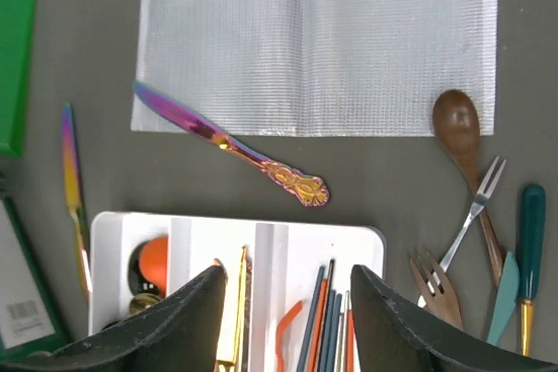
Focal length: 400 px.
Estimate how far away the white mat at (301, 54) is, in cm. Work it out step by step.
True span ≈ 32.2 cm
Edges: (138, 54), (495, 54)
Apparent span = 495 − 138 = 357 px
Distance from the camera = focal length × true span / apparent span = 400 × 32.2 / 357 = 36.1 cm
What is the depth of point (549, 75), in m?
0.289
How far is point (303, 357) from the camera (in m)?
0.337
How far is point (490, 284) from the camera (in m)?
0.301
